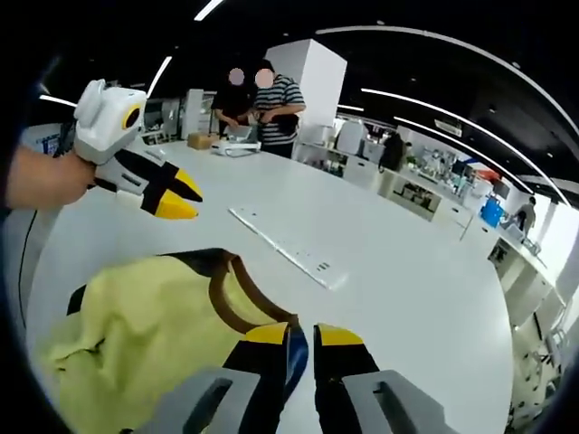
**Question:** More than 80 centimetres between the camera and the point at (268,219)? True or false?
**Answer:** False.

**Question:** Tell me the distance from the viewpoint to the point at (278,169). [cm]
**Answer:** About 80.2 centimetres.

**Question:** Say the depth of the point at (281,251). [cm]
**Answer:** About 32.6 centimetres.

**Question:** which one closer to camera, the point at (395,232) or the point at (314,105)?
**Answer:** The point at (395,232).

**Question:** What depth does the camera see the point at (449,245) at in cm?
**Answer:** About 49.2 centimetres.

**Question:** What's the range from the camera to the point at (207,310) in cm?
**Answer:** About 19.6 centimetres.

**Question:** Give an estimate of the distance between the point at (268,219) and the point at (207,310). [cm]
**Answer:** About 25.4 centimetres.

